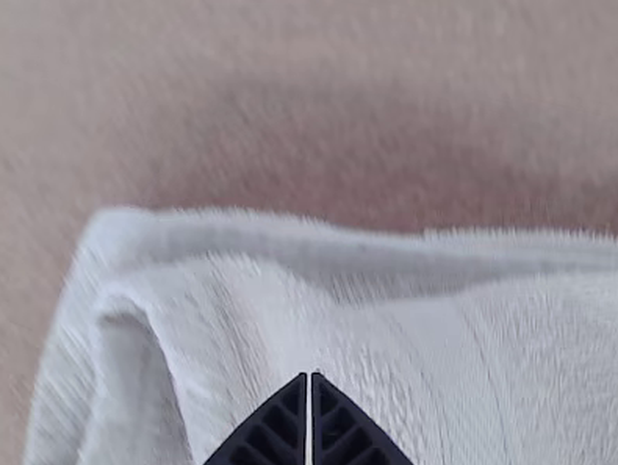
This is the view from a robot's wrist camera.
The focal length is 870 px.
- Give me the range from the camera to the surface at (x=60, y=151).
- Approximately 10.5 inches.
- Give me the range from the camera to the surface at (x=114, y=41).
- Approximately 10.7 inches.
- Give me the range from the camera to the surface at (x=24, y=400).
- Approximately 9.9 inches.
